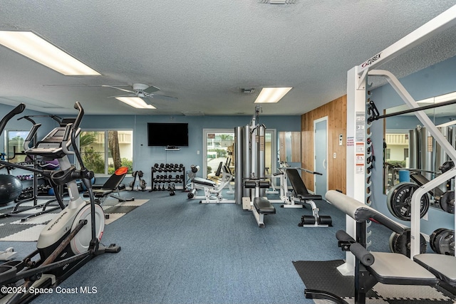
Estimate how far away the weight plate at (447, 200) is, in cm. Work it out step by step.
Opposite edges: (449, 190), (449, 213)
Real size ≈ 25.2 cm
Size in the image = 213 − 190 = 23 px
Focal length ≈ 210 px
Depth = focal length × real size / size in the image = 210 × 25.2 / 23 = 230.1 cm
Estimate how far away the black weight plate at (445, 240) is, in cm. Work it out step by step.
Opposite edges: (444, 228), (444, 254)
Real size ≈ 27.2 cm
Size in the image = 254 − 228 = 26 px
Depth = focal length × real size / size in the image = 210 × 27.2 / 26 = 219.7 cm
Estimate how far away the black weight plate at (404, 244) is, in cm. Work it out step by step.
Opposite edges: (389, 242), (427, 242)
Real size ≈ 40.3 cm
Size in the image = 427 − 389 = 38 px
Depth = focal length × real size / size in the image = 210 × 40.3 / 38 = 222.7 cm
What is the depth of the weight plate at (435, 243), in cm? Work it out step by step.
Opposite edges: (440, 227), (436, 253)
Real size ≈ 27.4 cm
Size in the image = √((440 − 436)² + (253 − 227)²) = 26 px
Depth = focal length × real size / size in the image = 210 × 27.4 / 26 = 221.3 cm
